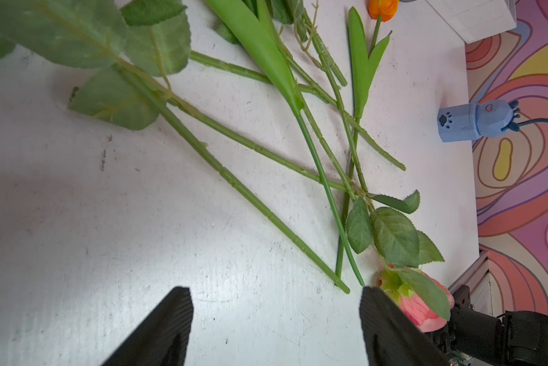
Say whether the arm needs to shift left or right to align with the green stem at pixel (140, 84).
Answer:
Left
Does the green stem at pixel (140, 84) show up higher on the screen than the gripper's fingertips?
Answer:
Yes
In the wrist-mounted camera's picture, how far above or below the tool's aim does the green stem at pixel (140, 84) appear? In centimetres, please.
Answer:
5.9 centimeters up
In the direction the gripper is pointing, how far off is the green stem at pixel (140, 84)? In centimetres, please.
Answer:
6.7 centimeters
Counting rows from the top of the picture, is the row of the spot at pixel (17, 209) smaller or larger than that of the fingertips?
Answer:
Smaller
